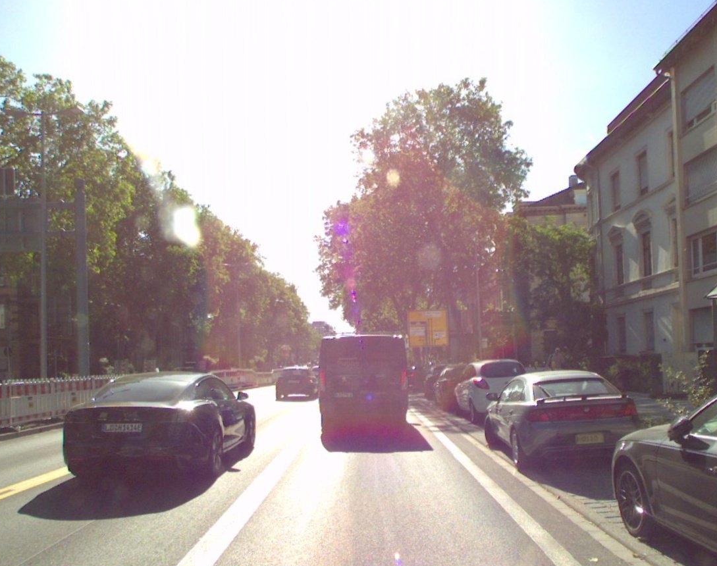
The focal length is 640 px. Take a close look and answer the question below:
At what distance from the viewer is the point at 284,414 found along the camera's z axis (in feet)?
62.0

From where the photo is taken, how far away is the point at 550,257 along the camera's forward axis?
36483 mm

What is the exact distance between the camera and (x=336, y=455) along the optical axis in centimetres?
1041

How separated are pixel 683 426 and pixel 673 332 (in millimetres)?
26023

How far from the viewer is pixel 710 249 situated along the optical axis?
2523 cm

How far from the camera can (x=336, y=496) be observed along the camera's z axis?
23.4 ft

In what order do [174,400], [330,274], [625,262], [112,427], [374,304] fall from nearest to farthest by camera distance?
[112,427], [174,400], [625,262], [374,304], [330,274]

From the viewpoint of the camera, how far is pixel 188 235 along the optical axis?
2304 inches

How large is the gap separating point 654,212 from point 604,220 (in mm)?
5917

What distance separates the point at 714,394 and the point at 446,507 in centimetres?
314

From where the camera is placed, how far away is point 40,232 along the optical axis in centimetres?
1832

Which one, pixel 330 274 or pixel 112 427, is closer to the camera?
pixel 112 427

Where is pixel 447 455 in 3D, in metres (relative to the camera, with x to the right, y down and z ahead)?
(1.46, 2.81, 10.24)

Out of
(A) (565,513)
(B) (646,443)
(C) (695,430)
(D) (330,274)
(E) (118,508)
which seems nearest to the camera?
(C) (695,430)

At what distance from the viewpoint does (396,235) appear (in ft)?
125

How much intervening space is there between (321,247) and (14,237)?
38490 millimetres

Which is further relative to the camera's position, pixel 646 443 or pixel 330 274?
pixel 330 274

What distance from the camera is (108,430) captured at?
747 centimetres

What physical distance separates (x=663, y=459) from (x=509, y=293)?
55.1 m

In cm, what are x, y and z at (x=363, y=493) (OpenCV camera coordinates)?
(5, 246, 731)

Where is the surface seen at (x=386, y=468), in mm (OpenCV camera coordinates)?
(403, 2629, 8861)

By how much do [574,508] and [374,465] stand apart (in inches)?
139

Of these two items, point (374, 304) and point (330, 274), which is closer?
point (374, 304)
